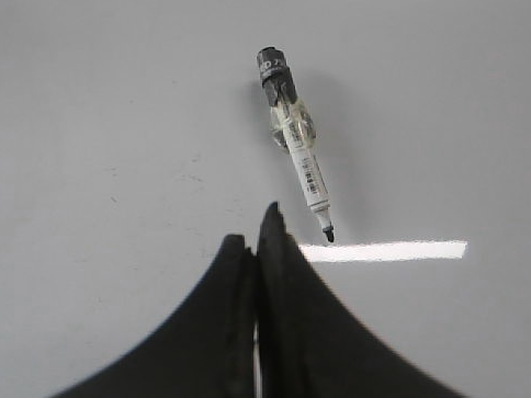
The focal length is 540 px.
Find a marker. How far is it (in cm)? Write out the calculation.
Location: (290, 120)
Endpoints: (285, 150), (315, 137)
Size in pixels = √((315 − 285)² + (150 − 137)²) = 33 px
True size ≈ 2.3 cm
Distance from the camera = focal length × true size / size in pixels = 540 × 2.3 / 33 = 37.6 cm
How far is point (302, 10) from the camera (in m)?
0.406
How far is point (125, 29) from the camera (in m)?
0.404
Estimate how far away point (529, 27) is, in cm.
40.0
